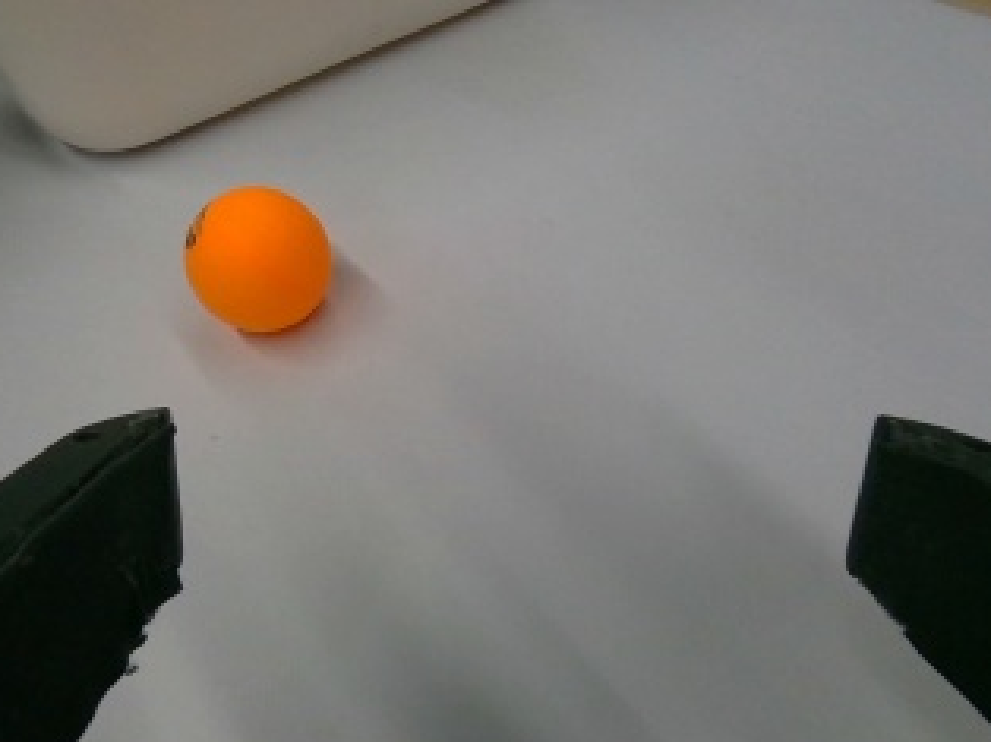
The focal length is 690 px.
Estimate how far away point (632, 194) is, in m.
0.235
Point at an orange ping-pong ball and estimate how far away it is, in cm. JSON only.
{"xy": [257, 244], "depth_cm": 17.9}
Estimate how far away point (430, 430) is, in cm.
18.0
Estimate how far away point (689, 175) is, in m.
0.239
